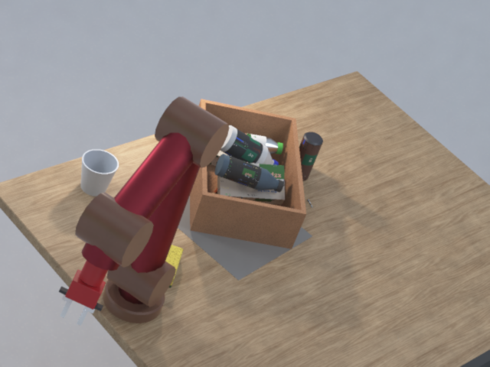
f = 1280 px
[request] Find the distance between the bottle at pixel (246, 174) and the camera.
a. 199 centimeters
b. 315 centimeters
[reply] b
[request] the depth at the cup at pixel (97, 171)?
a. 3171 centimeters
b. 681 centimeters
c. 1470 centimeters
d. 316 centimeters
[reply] d
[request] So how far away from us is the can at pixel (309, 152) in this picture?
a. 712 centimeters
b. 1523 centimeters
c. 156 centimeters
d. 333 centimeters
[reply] d
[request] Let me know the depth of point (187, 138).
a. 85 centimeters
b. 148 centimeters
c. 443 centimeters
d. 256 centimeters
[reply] d
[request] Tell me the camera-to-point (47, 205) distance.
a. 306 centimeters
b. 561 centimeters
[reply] a
